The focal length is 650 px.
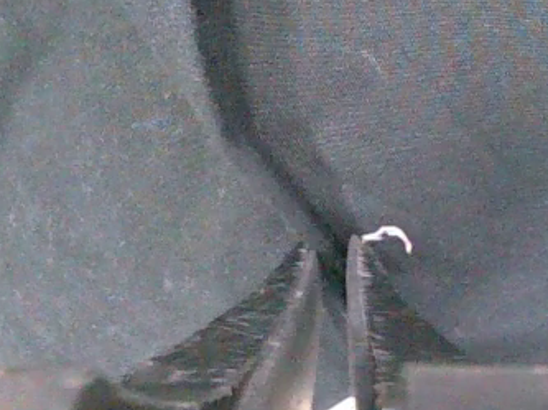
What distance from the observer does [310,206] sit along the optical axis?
0.493 ft

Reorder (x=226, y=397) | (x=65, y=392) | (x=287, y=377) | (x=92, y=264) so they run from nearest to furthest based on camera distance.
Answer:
(x=65, y=392) → (x=226, y=397) → (x=287, y=377) → (x=92, y=264)

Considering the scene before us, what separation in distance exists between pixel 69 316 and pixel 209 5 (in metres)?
0.10

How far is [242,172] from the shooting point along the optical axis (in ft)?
0.49

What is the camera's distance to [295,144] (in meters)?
0.14

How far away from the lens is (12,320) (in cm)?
19.4

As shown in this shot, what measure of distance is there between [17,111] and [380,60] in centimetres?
8.8

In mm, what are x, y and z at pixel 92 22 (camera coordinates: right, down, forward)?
(-40, -41, 147)

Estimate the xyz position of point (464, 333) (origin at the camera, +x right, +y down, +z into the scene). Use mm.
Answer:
(47, 32, 156)

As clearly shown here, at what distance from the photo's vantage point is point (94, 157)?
16.4cm

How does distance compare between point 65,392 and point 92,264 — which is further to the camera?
point 92,264

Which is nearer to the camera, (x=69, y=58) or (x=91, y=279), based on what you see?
(x=69, y=58)

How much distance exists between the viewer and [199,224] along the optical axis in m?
0.17

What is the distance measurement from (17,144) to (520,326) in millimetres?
131

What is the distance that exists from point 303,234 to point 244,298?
0.151 feet

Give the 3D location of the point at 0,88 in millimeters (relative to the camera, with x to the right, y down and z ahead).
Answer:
(-64, -28, 160)

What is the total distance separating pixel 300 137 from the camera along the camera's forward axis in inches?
5.70

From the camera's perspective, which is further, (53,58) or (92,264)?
(92,264)

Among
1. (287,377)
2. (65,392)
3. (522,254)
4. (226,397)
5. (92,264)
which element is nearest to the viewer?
(65,392)

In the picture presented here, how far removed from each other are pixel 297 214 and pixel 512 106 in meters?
0.05

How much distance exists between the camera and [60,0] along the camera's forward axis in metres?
0.15

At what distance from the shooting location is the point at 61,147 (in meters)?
0.17

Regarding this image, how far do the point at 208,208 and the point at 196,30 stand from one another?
0.04 meters
